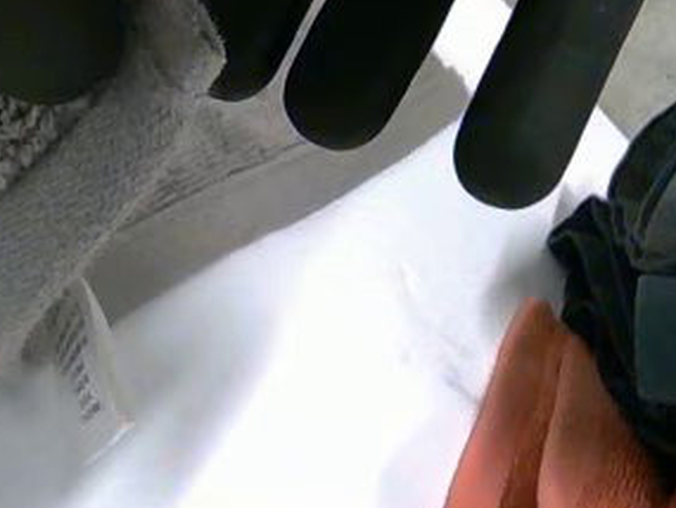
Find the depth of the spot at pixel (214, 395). 21.3 cm
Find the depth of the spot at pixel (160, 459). 19.2 cm
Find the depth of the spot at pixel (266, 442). 21.8 cm
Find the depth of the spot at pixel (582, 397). 31.1 cm
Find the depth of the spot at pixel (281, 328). 24.4 cm
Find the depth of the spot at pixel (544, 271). 38.2 cm
